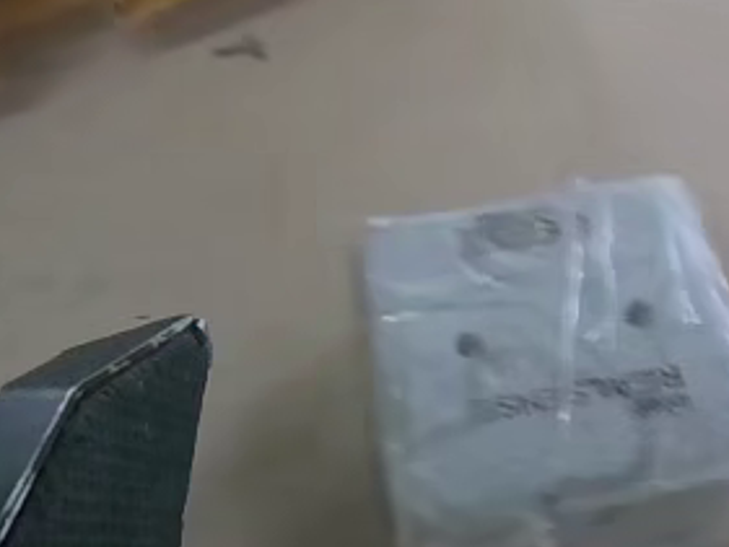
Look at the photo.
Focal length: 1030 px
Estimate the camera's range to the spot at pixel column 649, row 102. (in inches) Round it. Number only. 6
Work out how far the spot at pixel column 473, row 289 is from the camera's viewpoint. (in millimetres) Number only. 120
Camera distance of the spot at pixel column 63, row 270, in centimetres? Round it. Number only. 15
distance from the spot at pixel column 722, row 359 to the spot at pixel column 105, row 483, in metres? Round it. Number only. 0.07
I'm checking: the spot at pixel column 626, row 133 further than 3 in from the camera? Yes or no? Yes.
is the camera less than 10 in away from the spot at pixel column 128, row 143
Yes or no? Yes.
